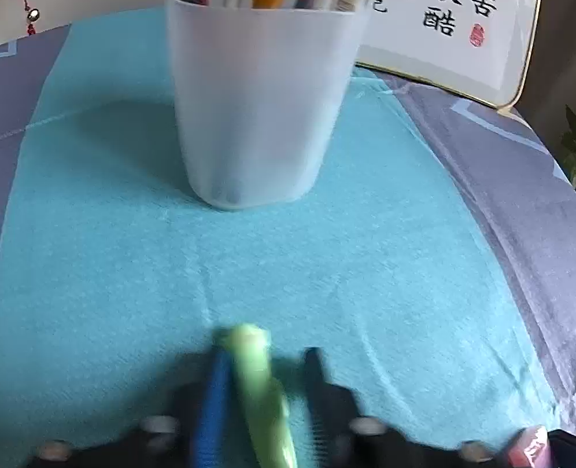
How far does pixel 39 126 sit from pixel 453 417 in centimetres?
27.1

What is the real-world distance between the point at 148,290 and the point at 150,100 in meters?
0.129

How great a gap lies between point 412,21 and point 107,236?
0.851ft

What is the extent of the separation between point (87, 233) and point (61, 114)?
0.342ft

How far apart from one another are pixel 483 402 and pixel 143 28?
360mm

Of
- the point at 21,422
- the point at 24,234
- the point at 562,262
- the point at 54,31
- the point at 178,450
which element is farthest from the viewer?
the point at 54,31

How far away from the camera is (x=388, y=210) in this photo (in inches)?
6.83

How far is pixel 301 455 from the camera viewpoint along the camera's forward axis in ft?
0.345

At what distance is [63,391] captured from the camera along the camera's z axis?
102 millimetres

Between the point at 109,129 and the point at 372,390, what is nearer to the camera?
the point at 372,390

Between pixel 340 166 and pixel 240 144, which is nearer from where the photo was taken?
pixel 240 144

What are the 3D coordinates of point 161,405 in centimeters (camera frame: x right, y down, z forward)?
(-4.4, 5.9, 10.8)

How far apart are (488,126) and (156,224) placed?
25.1 cm

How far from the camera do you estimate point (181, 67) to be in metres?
0.107

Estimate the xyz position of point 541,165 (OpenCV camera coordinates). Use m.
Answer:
(0.206, -0.061, 0.231)

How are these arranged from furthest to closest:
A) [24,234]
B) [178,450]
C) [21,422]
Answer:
[24,234], [21,422], [178,450]

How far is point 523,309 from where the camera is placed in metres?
0.153

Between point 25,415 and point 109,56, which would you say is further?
point 109,56

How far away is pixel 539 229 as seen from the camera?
0.622 feet

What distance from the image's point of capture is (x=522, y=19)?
0.214 metres

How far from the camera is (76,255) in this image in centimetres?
13.4

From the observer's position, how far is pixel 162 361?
117 millimetres

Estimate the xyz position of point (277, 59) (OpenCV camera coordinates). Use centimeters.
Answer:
(-0.3, -5.3, 9.8)
